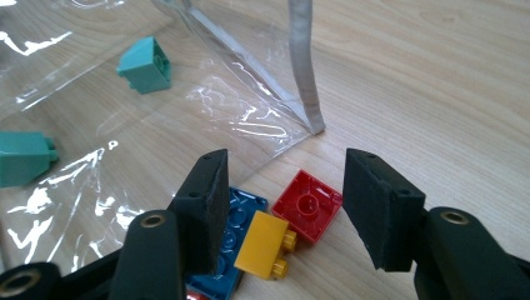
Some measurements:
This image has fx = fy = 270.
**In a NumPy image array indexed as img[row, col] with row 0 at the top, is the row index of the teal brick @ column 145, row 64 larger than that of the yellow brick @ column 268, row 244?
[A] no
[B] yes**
A

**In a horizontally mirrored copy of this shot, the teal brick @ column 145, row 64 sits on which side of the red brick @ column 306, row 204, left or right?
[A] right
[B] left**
A

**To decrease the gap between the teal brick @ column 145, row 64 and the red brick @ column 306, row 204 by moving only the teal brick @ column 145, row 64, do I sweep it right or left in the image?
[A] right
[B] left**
A

